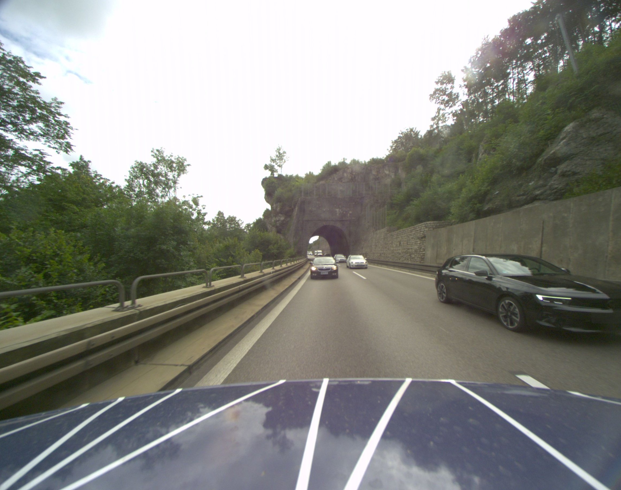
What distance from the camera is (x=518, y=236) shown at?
9053 mm

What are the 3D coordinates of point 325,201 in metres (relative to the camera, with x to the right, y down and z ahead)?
(3.52, -9.52, 54.30)

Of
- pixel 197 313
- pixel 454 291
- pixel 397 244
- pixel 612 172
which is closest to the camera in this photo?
pixel 197 313

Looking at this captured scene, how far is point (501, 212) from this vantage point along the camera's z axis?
43.8 ft

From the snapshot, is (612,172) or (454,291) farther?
(612,172)

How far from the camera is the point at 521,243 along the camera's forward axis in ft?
29.2

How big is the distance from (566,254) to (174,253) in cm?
1687

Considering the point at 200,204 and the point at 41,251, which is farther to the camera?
the point at 200,204

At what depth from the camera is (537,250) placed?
808 centimetres

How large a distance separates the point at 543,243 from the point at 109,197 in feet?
94.2

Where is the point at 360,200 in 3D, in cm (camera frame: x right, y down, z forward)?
(1119, -959, 5312)

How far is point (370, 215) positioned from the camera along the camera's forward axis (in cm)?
4322

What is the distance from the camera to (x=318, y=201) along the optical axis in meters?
54.5

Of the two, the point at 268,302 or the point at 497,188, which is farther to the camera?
the point at 497,188

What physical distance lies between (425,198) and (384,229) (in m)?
9.00

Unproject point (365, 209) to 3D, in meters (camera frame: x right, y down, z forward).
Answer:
(11.96, -7.53, 51.70)

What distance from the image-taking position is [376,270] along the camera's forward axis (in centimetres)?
2161

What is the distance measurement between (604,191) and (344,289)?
9.75m

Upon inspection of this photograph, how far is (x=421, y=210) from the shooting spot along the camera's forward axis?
35804 mm

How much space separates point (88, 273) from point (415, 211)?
32.6 m

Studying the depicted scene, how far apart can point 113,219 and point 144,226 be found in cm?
171

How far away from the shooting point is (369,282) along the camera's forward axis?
13411 mm

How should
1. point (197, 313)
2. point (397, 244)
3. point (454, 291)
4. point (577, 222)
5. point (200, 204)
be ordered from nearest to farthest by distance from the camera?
point (197, 313) → point (454, 291) → point (577, 222) → point (397, 244) → point (200, 204)
